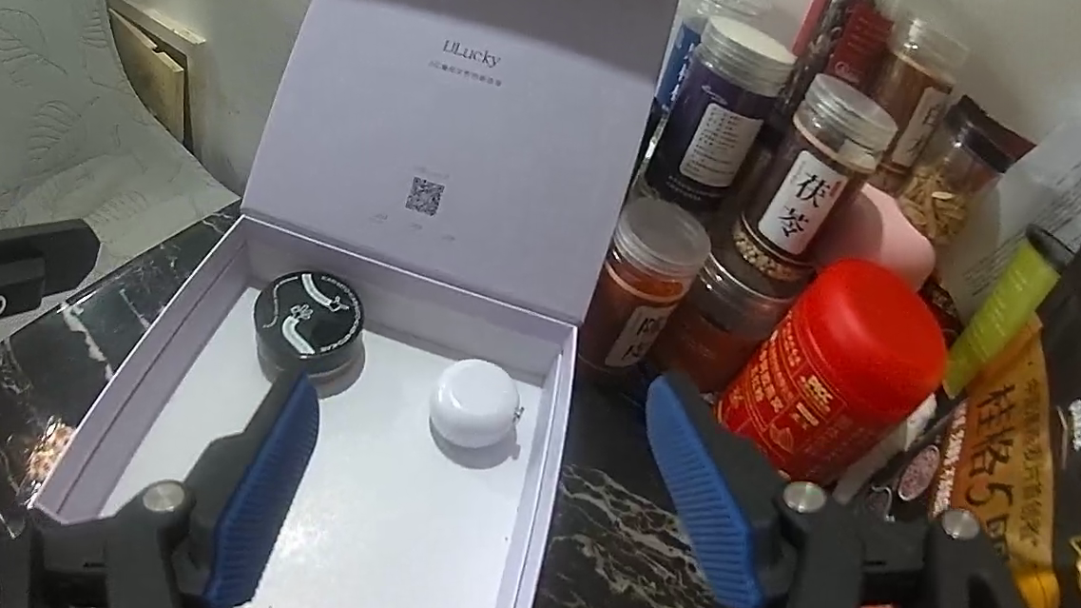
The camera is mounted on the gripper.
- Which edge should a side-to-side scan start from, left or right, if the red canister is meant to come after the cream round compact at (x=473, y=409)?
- Left
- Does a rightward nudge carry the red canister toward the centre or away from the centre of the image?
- Away from the centre
